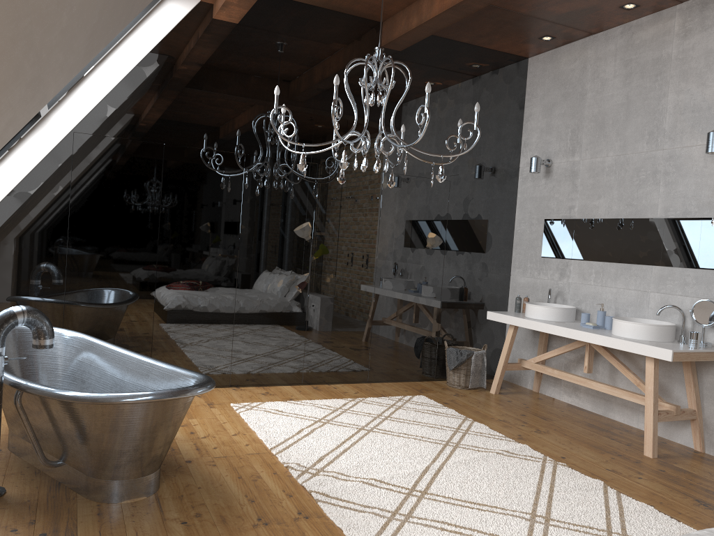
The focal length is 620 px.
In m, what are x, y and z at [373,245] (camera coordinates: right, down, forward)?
(0.15, -0.21, 5.81)

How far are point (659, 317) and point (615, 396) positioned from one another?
0.70 meters

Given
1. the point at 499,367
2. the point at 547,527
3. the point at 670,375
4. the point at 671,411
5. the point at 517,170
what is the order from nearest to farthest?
the point at 547,527
the point at 671,411
the point at 670,375
the point at 499,367
the point at 517,170

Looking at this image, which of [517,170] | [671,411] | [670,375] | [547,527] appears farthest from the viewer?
[517,170]

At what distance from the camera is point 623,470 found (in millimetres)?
3945

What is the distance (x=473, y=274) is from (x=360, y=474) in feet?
10.6

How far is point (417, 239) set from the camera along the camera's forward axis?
19.7 feet

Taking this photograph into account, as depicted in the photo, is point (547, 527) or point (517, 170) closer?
point (547, 527)

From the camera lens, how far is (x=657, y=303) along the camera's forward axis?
487 centimetres

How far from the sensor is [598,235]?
17.8 ft

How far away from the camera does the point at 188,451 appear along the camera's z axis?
3.71 metres

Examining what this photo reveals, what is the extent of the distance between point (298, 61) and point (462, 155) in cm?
187

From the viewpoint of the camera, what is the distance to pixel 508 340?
18.8 feet

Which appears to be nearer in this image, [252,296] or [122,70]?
[122,70]

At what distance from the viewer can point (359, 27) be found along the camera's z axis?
5.60 metres

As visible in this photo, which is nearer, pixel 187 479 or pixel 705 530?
pixel 705 530

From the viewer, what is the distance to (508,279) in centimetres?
650

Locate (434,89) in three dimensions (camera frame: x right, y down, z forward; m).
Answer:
(0.75, -1.72, 5.97)

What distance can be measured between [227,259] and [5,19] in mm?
3703

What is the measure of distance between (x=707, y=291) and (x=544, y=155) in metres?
2.18

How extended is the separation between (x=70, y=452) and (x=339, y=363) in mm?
3003

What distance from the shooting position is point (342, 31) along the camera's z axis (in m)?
5.54

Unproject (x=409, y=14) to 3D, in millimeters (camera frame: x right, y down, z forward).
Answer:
(446, -2148, 5239)
